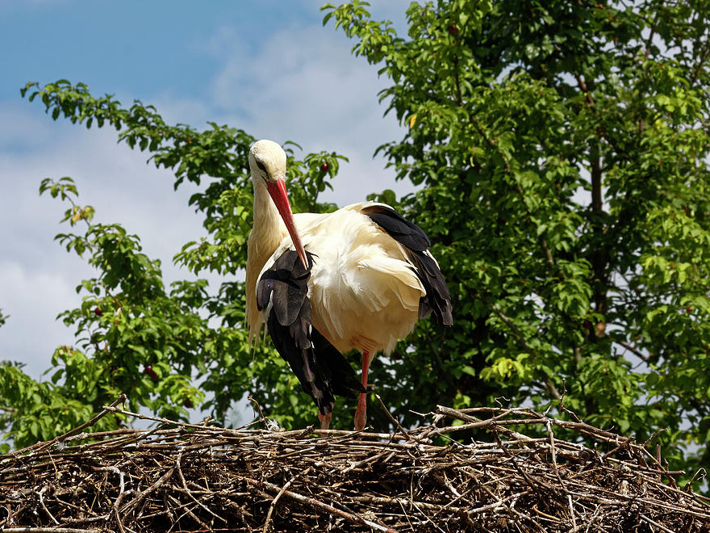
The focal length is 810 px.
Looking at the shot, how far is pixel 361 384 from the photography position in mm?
3898

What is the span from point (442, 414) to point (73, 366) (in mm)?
3504

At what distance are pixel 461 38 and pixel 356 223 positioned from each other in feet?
9.59

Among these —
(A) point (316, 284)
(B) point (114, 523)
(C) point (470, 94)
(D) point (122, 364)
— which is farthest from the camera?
(C) point (470, 94)

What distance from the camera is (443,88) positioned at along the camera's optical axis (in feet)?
20.4

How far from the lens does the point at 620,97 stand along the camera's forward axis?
708 centimetres

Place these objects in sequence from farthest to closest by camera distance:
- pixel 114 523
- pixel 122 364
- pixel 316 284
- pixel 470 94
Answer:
1. pixel 470 94
2. pixel 122 364
3. pixel 316 284
4. pixel 114 523

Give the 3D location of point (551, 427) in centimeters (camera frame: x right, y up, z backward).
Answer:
(62, -51, -256)

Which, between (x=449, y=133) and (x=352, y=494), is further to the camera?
(x=449, y=133)

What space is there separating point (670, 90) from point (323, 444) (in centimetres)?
529

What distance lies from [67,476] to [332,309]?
4.51 feet

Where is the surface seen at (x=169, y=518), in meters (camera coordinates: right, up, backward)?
(-0.57, -0.77, -2.47)

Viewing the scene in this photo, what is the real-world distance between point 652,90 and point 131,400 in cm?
502

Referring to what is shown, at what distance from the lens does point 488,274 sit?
581 centimetres

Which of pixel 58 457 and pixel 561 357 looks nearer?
pixel 58 457

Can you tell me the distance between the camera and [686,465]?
19.0ft

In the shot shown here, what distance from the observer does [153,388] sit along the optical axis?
5.62m

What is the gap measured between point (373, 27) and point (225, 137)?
155cm

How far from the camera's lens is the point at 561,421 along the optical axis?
263 centimetres

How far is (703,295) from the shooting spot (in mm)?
5567

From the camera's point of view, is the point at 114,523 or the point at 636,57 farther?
the point at 636,57

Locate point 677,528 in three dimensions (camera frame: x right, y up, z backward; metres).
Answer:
(1.06, -0.86, -2.65)

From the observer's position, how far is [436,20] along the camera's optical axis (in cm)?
679
